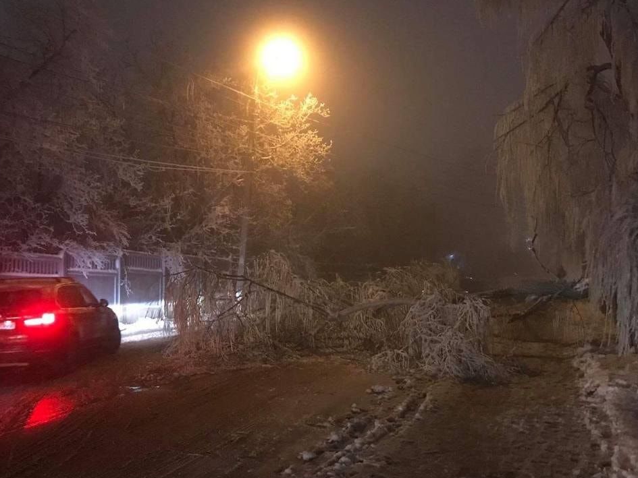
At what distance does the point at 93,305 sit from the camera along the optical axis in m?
13.0

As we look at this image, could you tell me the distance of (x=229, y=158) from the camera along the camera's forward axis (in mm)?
22834

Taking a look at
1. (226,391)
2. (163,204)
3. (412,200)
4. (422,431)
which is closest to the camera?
(422,431)

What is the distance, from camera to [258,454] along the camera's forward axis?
246 inches

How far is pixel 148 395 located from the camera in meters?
9.25

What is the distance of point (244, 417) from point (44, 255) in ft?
37.9

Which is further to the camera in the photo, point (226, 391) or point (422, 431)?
point (226, 391)

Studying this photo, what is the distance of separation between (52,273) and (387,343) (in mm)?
9865

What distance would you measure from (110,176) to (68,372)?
9022 millimetres

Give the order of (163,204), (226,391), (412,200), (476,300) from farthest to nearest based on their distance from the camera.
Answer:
1. (412,200)
2. (163,204)
3. (476,300)
4. (226,391)

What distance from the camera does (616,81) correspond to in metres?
9.94

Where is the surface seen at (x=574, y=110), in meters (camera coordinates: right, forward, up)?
(4.21, 11.18, 2.12)

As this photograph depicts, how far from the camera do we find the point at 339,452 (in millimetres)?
6189

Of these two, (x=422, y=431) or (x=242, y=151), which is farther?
(x=242, y=151)

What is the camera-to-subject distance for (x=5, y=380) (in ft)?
35.5

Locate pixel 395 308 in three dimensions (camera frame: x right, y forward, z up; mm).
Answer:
(1411, 12596, -1273)

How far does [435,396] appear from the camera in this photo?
884cm

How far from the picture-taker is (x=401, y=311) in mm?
12475

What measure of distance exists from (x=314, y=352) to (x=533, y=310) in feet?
13.3

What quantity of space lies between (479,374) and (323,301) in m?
4.20

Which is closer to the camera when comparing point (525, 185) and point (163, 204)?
point (525, 185)

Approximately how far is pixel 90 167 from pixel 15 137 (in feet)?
10.2

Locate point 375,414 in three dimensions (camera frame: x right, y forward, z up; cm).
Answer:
(64, 781, -199)
